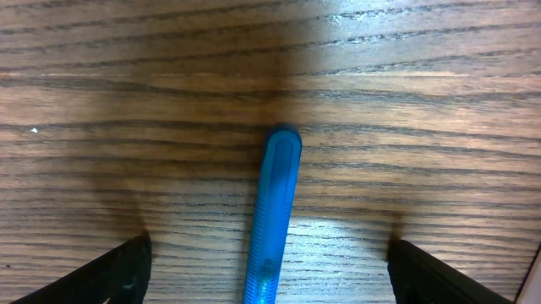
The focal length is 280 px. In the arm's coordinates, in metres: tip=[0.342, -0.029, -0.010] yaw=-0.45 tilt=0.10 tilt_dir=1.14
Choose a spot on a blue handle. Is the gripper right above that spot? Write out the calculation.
Blue handle: at (275, 212)
Where the gripper would land: (268, 249)
Gap right in the image ≈ 0.002 m
Gap up in the image ≈ 0.022 m
Image right, in the arm's axes = (cos(yaw), sin(yaw)) = (cos(-0.45), sin(-0.45)) = (0.900, -0.435)
Image up, in the arm's axes = (-sin(yaw), cos(yaw)) = (0.435, 0.900)
Move = gap right × image right + gap up × image up = 0.002 × (0.900, -0.435) + 0.022 × (0.435, 0.900) = (0.011, 0.019) m
New position = tip + move = (0.342, -0.029) + (0.011, 0.019) = (0.353, -0.010) m
Distance to move = √(0.011² + 0.019²) = 0.022 m
Lined up (within 0.02 m)? 0.022 ≥ 0.02, so no
